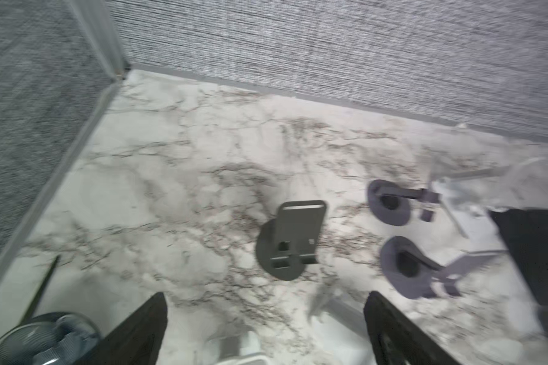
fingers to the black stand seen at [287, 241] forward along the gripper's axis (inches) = 4.9
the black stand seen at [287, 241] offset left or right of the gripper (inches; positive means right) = +1.2
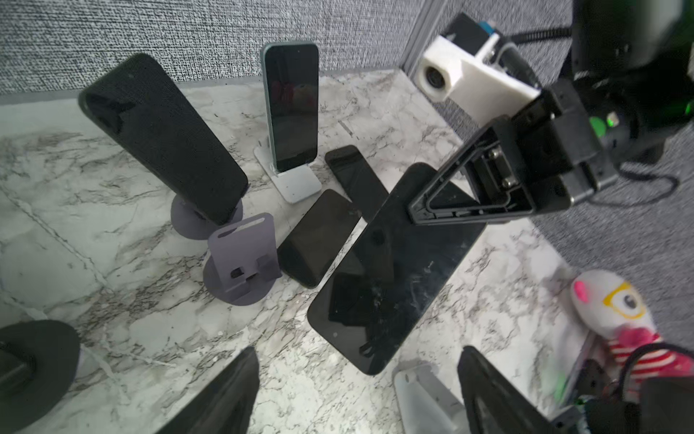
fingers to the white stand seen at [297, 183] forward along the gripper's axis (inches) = 12.2
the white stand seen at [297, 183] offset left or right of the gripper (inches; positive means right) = -3.5
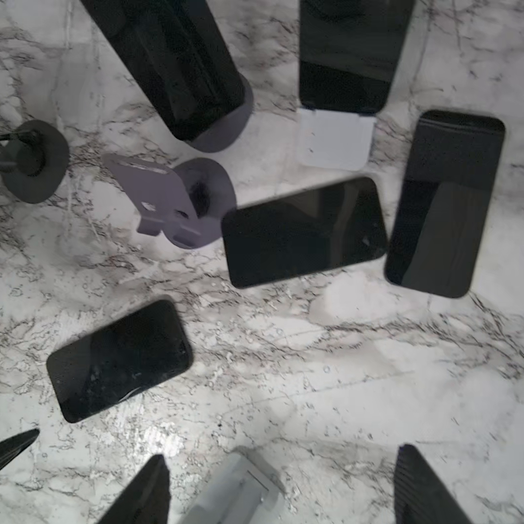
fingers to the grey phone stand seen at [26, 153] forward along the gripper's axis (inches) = 12.7
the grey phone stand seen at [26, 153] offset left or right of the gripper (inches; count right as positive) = -9.9
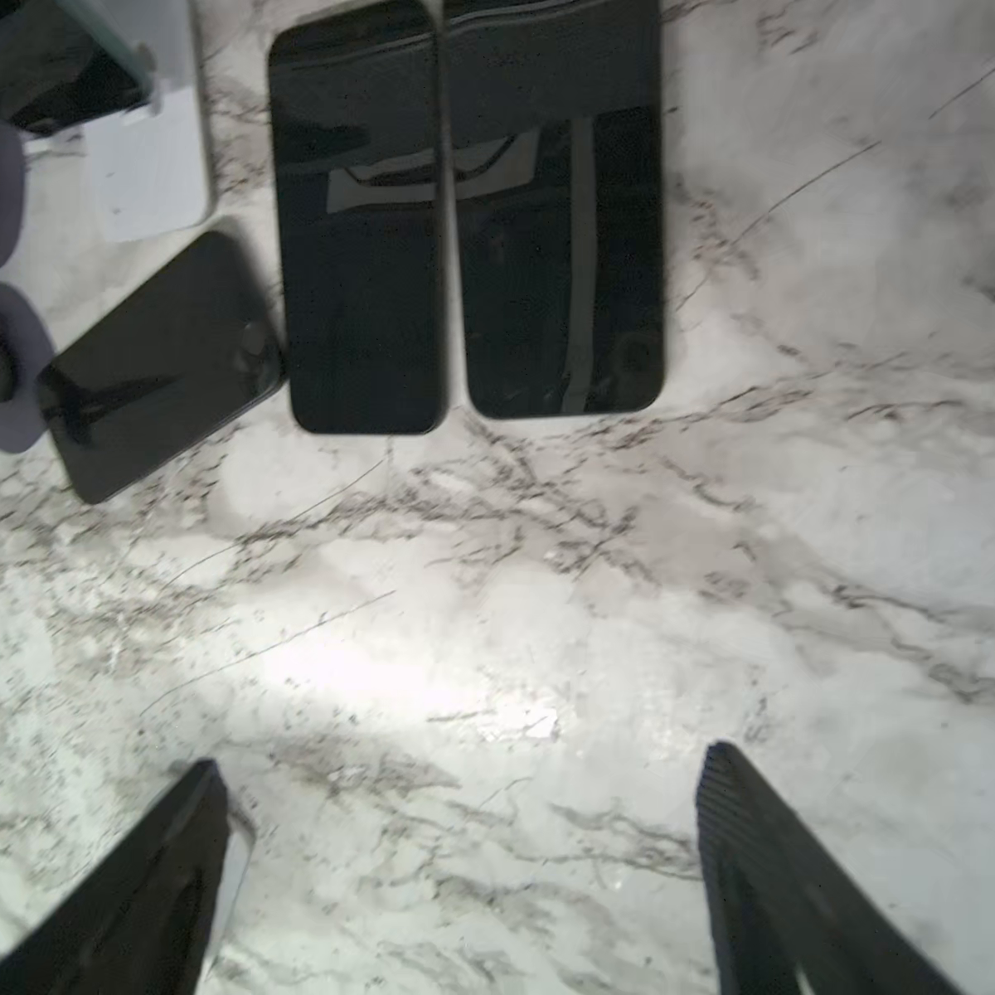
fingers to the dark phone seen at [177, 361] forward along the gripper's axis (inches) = 7.6
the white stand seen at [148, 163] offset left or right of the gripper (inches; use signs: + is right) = -4.7
